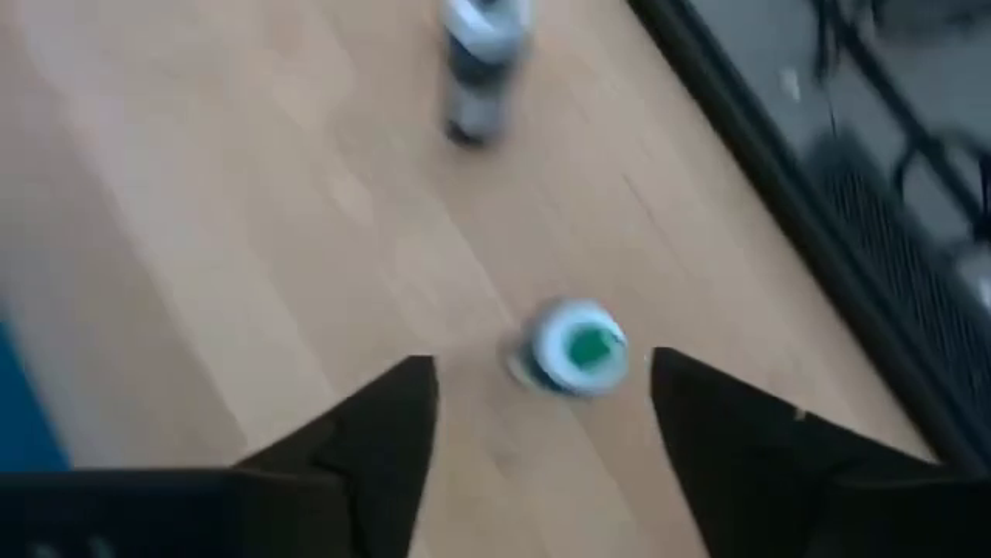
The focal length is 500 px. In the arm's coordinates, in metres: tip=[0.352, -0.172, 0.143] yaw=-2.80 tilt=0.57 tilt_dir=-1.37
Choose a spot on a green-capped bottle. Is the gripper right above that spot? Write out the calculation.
Green-capped bottle: pixel (576, 349)
Going straight down, the gripper lands at: (492, 377)
Error right in the picture ≈ 0.021 m
Error up in the picture ≈ 0.007 m
Picture right, in the arm's axes = (cos(yaw), sin(yaw)) = (cos(-2.80), sin(-2.80)) = (-0.942, -0.335)
Picture up, in the arm's axes = (-sin(yaw), cos(yaw)) = (0.335, -0.942)
Move = error right × picture right + error up × picture up = 0.021 × (-0.942, -0.335) + 0.007 × (0.335, -0.942) = (-0.017, -0.014) m
Target = tip + move = (0.352, -0.172) + (-0.017, -0.014) = (0.335, -0.186) m
Distance to move = √((-0.017)² + (-0.014)²) = 0.022 m
Lined up (within 0.02 m)? 0.022 ≥ 0.02, so no
